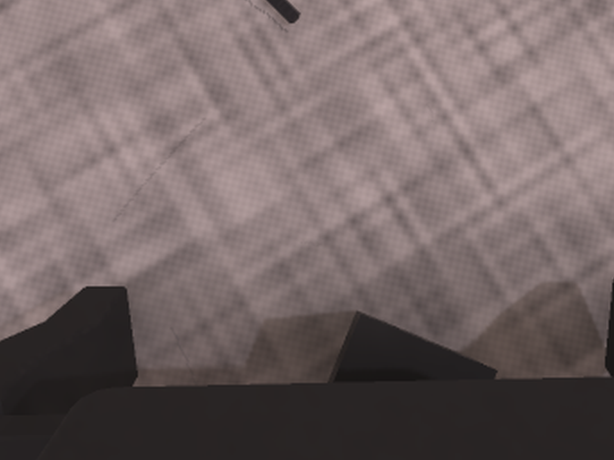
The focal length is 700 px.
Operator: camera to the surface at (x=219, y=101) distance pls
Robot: 171 millimetres.
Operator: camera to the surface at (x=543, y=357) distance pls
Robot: 162 millimetres.
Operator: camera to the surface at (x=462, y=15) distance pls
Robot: 170 millimetres.
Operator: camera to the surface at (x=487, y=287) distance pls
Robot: 164 millimetres.
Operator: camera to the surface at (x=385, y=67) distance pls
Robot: 170 millimetres.
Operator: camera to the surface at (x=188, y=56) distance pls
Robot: 172 millimetres.
